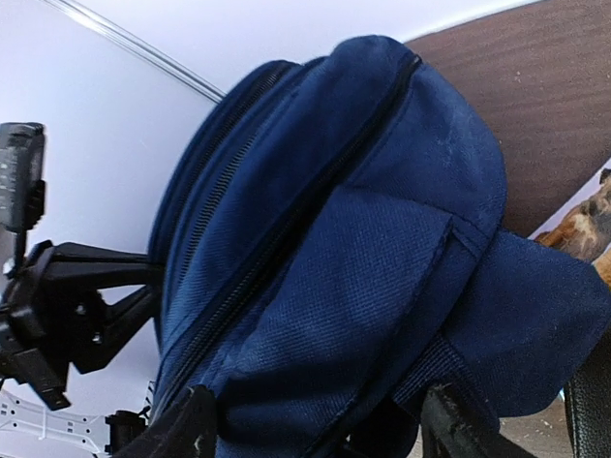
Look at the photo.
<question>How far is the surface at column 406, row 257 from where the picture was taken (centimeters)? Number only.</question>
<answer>8.6</answer>
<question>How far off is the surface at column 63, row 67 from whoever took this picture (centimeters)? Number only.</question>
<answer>53.9</answer>
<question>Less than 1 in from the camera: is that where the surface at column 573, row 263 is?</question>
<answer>No.</answer>
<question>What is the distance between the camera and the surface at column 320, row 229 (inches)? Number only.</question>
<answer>3.9</answer>
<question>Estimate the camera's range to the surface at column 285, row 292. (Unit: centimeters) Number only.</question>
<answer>9.4</answer>
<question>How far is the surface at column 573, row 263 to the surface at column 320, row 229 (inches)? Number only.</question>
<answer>3.4</answer>
